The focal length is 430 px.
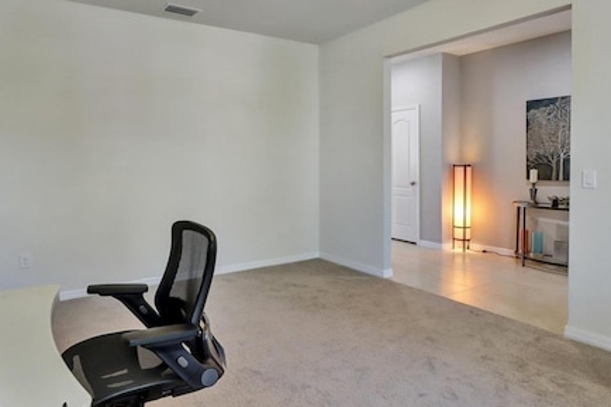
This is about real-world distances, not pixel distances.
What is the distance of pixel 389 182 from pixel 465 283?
1.28 metres

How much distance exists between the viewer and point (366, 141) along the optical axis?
473 centimetres

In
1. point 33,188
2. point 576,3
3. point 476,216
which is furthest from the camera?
point 476,216

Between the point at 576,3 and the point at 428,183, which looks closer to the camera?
the point at 576,3

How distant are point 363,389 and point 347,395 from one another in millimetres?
112

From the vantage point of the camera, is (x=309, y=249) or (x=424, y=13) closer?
(x=424, y=13)

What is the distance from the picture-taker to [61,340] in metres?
3.06

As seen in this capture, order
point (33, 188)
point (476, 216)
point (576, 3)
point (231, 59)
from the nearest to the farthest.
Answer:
point (576, 3), point (33, 188), point (231, 59), point (476, 216)

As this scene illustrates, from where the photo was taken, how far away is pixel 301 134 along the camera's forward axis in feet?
17.5

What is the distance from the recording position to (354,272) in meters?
4.86

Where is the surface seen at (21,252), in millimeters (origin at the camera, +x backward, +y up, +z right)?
(-3794, -422, -2452)

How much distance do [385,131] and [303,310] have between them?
2043 millimetres

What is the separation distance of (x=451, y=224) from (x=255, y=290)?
3285 millimetres

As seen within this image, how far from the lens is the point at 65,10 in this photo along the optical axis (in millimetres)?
3812

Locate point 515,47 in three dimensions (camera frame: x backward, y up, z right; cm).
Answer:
(-548, 201, 270)

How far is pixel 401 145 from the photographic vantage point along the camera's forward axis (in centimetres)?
660

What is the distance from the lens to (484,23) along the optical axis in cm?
341

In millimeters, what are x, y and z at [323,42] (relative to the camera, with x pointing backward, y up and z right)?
(-5259, 1974, 219)

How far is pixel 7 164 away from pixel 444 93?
17.0 ft

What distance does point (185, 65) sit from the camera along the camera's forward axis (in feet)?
14.6

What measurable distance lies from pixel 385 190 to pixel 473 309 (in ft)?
4.83

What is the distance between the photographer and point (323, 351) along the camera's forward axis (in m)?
2.91
